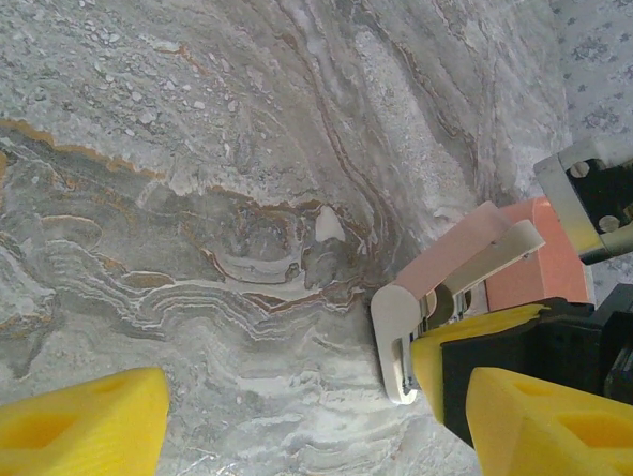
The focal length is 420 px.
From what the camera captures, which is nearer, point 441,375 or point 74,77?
point 74,77

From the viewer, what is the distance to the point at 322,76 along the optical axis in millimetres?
216

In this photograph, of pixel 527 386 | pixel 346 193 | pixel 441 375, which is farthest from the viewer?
pixel 346 193

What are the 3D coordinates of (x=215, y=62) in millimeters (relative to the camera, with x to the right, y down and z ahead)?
(-41, -70, 167)

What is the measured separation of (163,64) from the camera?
150 millimetres

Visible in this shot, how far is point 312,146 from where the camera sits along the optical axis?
20.4 centimetres

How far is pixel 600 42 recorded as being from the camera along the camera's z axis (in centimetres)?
66.8

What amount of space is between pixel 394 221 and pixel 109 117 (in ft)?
0.540

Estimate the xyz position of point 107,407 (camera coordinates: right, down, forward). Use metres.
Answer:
(-0.035, 0.029, 0.070)

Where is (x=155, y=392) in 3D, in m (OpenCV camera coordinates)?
(-0.034, 0.032, 0.087)

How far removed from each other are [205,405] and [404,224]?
0.158m

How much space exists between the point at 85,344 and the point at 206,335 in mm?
41

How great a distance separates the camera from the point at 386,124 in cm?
25.5

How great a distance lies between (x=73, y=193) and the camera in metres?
0.123

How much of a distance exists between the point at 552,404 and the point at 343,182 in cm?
16.0

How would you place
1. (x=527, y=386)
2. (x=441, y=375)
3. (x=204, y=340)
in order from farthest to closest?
(x=441, y=375) > (x=204, y=340) > (x=527, y=386)

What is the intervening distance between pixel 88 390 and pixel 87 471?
0.69 inches

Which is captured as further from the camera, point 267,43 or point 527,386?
point 267,43

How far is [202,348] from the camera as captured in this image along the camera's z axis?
5.87 inches

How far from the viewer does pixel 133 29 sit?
0.143m

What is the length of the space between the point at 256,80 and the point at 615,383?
16.7 centimetres

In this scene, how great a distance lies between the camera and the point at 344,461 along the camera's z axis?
0.195 m

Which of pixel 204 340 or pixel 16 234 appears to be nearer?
pixel 16 234
